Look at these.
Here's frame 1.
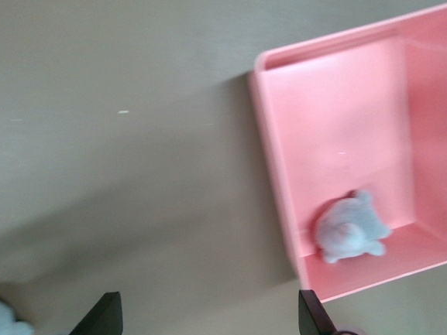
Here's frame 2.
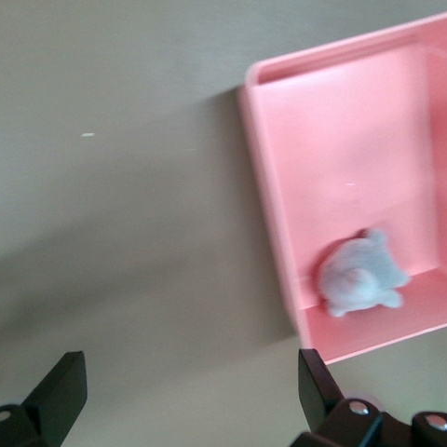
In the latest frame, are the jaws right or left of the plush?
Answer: left
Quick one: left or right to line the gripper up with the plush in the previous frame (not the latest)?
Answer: right
